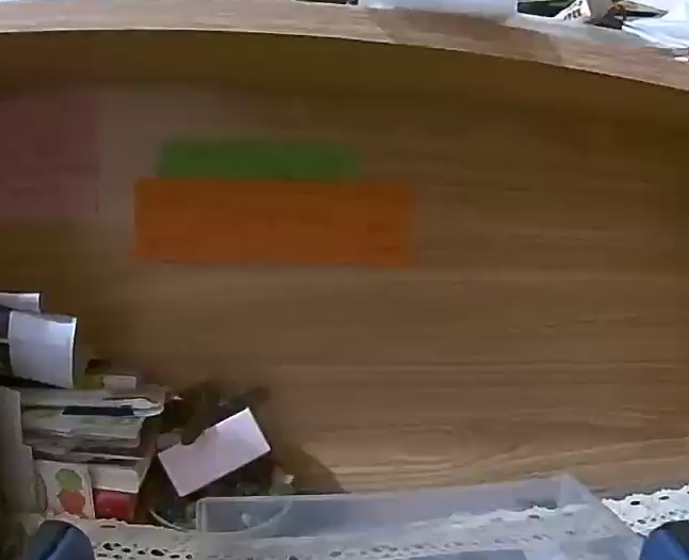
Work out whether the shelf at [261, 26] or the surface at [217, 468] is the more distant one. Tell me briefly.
The surface at [217, 468].
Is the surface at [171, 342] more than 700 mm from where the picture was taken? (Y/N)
N
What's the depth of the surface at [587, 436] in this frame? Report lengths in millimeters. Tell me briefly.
Close to 560 mm.
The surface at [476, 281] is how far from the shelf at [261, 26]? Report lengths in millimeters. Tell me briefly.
318 mm or so.
